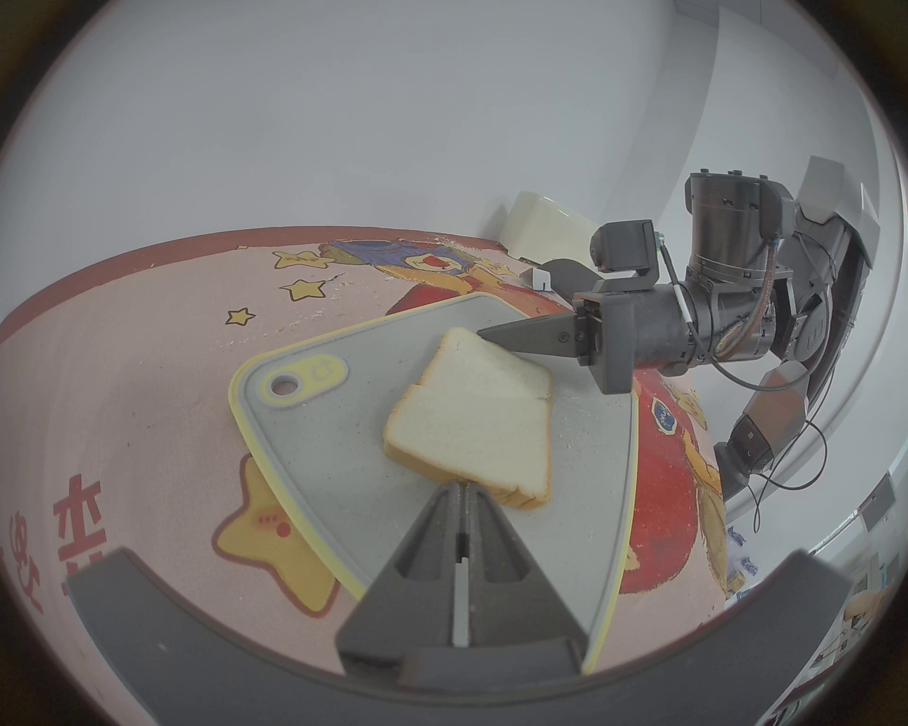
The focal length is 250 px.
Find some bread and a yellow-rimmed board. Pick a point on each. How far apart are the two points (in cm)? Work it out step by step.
Bread: at (474, 424), depth ≈ 10.6 cm
Yellow-rimmed board: at (322, 443), depth ≈ 9.2 cm
Gap across the image ≈ 6.4 cm
Depth gap = 10.6 - 9.2 = 1.4 cm
Straight-line distance = √(gap across the image² + depth gap²) = √(6.4² + 1.4²) = 6.6 cm
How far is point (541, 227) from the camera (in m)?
0.500
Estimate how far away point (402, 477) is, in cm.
9.2
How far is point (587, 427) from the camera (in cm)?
15.3
